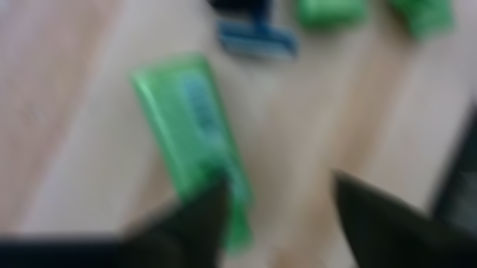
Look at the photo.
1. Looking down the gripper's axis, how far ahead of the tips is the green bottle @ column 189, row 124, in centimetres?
1.7 cm.
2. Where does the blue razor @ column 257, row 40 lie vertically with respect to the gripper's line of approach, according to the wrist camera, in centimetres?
5.7 cm up.
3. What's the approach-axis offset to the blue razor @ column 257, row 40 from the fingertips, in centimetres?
4.9 cm.
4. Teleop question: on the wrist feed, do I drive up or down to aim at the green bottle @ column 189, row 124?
Up.
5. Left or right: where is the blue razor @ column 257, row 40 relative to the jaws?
Left.
